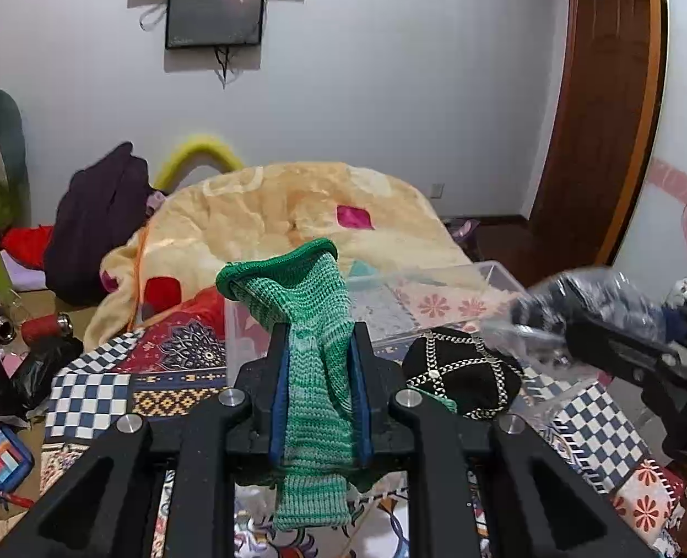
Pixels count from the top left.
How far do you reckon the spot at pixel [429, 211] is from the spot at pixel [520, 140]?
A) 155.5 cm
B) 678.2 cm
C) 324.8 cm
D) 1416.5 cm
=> A
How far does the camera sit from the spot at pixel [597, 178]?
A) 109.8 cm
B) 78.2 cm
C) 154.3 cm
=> C
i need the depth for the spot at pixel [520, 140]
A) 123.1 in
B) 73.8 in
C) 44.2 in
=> B
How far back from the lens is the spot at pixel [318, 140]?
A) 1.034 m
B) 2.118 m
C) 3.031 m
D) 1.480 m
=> D
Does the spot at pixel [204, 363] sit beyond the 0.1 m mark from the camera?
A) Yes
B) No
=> A
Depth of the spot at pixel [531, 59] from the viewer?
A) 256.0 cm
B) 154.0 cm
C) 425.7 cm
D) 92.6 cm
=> B
